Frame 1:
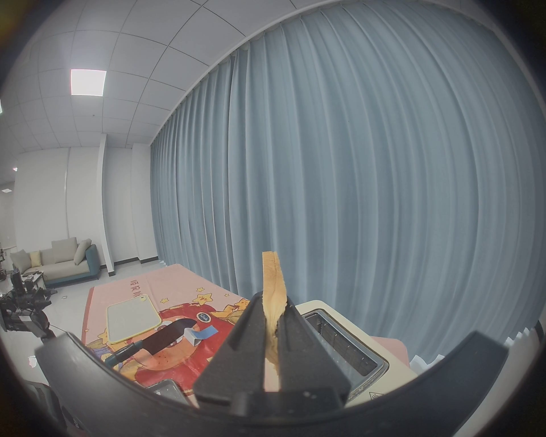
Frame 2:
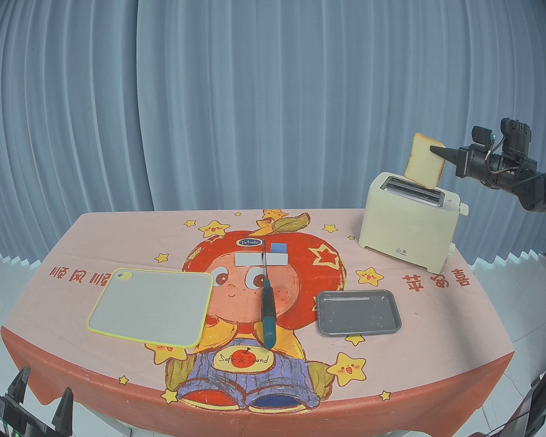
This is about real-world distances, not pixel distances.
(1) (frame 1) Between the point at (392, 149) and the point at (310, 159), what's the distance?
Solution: about 44.6 centimetres
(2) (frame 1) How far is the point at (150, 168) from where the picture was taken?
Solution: about 280.3 centimetres
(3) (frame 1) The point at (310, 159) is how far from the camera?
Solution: about 80.8 centimetres
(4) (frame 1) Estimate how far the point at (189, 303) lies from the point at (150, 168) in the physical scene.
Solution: about 381.7 centimetres
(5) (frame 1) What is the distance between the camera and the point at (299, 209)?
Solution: about 86.5 centimetres
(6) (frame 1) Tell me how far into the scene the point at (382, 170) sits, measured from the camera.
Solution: about 60.1 centimetres
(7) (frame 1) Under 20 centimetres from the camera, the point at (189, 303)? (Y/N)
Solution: N
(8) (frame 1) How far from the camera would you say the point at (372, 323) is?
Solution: about 68.3 centimetres
